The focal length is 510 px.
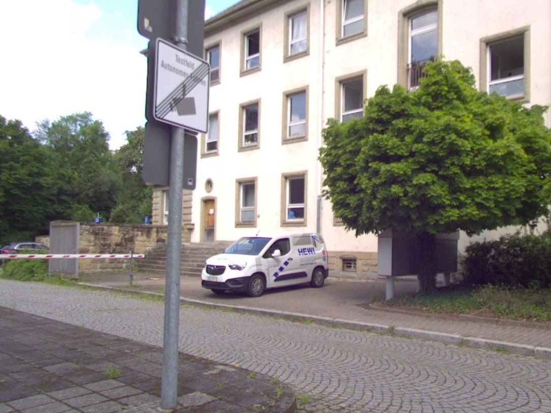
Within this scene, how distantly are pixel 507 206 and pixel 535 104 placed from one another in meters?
6.33

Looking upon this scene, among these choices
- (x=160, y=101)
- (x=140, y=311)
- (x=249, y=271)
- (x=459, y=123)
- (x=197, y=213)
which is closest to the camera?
(x=160, y=101)

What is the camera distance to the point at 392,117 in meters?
11.1

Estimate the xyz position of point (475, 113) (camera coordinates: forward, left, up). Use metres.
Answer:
(10.74, -4.28, 1.94)

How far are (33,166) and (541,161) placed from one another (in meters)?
66.2

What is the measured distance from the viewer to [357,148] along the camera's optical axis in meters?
11.7

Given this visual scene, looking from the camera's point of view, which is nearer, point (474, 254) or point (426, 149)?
point (426, 149)

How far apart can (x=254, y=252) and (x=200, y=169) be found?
10873 millimetres

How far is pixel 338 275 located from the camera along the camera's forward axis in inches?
761

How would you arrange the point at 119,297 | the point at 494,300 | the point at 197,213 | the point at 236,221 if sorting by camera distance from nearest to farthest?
the point at 494,300 → the point at 119,297 → the point at 236,221 → the point at 197,213

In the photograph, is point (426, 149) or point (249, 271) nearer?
point (426, 149)

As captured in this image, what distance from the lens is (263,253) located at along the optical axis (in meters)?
16.3

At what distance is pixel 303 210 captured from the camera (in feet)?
68.2

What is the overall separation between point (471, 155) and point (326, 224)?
10.4 metres

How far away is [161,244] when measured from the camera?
25386 millimetres

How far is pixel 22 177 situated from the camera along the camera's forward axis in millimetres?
62385

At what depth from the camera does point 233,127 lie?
24.6 m

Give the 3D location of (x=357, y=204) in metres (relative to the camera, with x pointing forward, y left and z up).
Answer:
(11.77, -1.93, 0.05)

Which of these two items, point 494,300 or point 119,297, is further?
point 119,297

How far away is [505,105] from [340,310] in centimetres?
605

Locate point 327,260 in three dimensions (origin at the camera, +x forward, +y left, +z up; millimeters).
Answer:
(16626, -1734, -1723)

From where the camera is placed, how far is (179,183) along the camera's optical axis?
1083 inches

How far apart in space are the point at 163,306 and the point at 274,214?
367 inches
